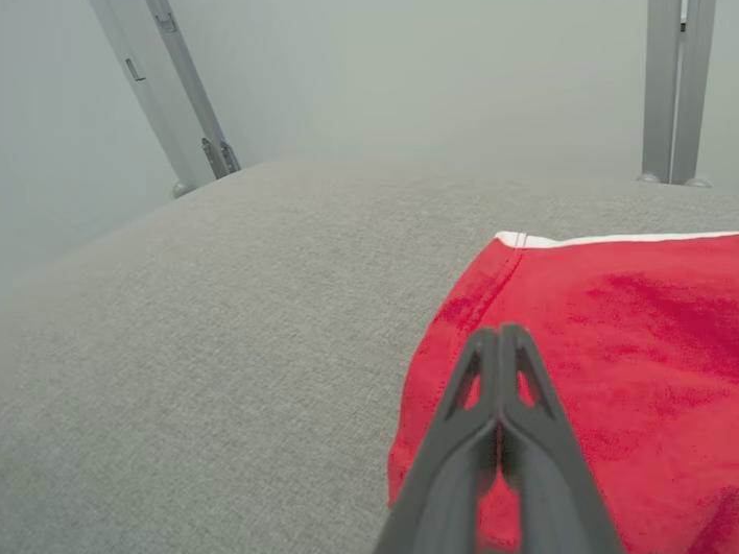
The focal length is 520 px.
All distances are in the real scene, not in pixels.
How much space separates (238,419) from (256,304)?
0.10m

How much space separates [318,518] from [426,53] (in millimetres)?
754

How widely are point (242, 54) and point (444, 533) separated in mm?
1172

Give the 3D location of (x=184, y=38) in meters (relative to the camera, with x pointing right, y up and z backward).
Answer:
(-0.380, 0.502, -1.205)

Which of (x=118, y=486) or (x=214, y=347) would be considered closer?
(x=118, y=486)

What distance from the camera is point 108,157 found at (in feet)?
3.24

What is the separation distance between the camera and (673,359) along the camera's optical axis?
16.7cm

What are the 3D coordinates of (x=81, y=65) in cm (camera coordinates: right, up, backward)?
(-44.5, 33.3, -92.8)

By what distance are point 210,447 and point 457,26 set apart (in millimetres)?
690

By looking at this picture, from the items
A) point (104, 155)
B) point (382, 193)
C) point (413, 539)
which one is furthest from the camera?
point (104, 155)

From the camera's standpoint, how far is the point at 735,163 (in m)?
0.58

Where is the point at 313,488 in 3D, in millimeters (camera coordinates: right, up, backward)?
(-23, -90, -224)

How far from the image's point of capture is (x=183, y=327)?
36.0cm

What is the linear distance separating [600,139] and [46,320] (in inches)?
25.62

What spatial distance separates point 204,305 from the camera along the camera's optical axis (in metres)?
0.38

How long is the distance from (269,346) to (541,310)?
17.3cm

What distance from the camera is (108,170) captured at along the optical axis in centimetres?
99.2

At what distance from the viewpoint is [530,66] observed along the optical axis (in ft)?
2.31

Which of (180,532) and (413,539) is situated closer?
(413,539)

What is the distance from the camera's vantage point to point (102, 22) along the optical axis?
3.082ft

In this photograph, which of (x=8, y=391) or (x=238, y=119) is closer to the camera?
(x=8, y=391)

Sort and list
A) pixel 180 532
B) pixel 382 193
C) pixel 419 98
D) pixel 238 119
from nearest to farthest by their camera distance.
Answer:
pixel 180 532 < pixel 382 193 < pixel 419 98 < pixel 238 119

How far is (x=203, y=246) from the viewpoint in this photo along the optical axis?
0.46 meters
